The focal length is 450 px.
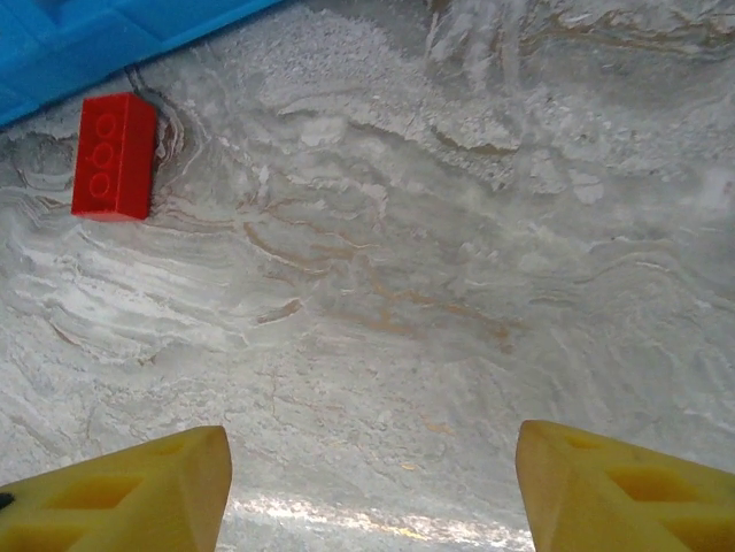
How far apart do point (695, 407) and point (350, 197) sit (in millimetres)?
165

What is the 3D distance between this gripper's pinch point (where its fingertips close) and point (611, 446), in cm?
4.4

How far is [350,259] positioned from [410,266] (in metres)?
0.029

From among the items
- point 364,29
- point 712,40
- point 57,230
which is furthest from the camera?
point 57,230

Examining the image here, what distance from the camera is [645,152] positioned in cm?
18.2

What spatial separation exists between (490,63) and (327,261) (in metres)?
0.118

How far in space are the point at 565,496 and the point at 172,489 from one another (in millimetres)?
63

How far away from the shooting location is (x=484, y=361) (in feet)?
0.625

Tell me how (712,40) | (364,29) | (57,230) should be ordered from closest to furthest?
1. (712,40)
2. (364,29)
3. (57,230)

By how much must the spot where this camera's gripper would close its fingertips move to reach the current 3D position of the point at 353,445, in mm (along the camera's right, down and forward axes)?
(-8, 41, 109)

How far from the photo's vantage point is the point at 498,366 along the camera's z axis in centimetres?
18.9

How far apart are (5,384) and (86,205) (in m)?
0.126

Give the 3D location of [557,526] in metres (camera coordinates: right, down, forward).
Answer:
(0.032, 0.042, 0.075)

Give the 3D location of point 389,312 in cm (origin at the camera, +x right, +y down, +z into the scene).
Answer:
(0.9, 1.6, 20.4)

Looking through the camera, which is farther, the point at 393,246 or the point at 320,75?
the point at 320,75

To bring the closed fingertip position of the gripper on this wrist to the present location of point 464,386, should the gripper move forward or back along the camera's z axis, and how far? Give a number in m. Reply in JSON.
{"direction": "forward", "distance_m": 0.098}

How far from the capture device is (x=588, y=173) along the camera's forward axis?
187 mm

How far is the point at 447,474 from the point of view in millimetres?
190

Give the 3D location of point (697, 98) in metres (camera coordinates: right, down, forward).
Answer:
(0.132, -0.072, 0.178)

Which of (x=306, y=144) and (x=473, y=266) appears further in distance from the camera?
(x=306, y=144)

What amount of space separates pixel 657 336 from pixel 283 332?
161 mm

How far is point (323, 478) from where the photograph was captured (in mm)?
204

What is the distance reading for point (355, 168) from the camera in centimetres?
21.6

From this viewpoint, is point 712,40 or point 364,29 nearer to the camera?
point 712,40

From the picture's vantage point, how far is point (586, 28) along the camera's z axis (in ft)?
0.635

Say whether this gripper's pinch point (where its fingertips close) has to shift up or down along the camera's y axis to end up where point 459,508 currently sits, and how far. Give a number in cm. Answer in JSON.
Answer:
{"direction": "down", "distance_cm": 6.2}

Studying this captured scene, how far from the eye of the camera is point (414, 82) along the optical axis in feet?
0.698
